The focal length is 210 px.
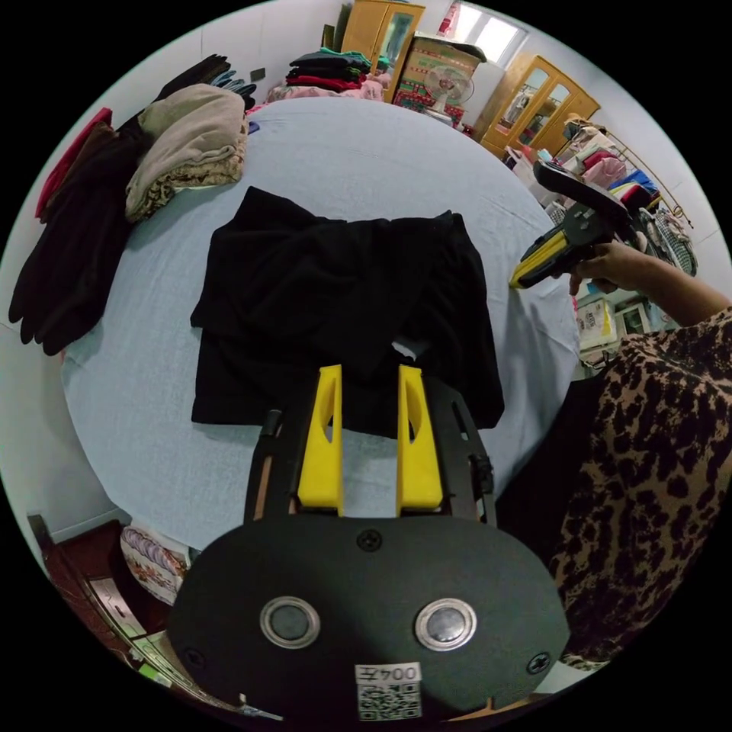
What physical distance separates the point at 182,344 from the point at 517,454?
49.8cm

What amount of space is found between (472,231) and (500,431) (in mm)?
359

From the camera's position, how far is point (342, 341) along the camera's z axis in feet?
0.711

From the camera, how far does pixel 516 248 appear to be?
349 mm

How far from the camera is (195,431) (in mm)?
203

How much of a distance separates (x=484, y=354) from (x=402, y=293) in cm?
13.3

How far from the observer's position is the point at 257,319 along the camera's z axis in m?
0.200

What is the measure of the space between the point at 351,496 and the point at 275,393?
0.470 feet

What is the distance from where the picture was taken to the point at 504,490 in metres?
0.258

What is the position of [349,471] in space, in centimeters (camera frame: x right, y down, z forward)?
(-2.2, 11.0, 22.7)

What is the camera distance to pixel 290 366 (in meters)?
0.213

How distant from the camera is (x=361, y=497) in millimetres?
225

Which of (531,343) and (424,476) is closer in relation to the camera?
(424,476)

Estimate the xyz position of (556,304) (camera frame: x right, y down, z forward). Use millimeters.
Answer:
(401, -148, 343)

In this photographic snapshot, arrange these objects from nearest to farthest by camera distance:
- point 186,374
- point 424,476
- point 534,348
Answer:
point 424,476 → point 186,374 → point 534,348

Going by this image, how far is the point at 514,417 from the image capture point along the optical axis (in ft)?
0.904

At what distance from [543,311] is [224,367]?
534 millimetres

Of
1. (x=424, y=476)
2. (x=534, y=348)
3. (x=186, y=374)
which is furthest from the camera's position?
(x=534, y=348)

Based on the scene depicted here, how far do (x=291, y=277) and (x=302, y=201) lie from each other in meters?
0.201

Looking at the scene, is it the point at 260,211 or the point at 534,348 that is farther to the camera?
the point at 534,348

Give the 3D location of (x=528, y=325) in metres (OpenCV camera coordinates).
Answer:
(0.281, -0.084, 0.312)

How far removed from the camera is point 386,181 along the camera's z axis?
0.318 m

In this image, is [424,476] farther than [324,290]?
No
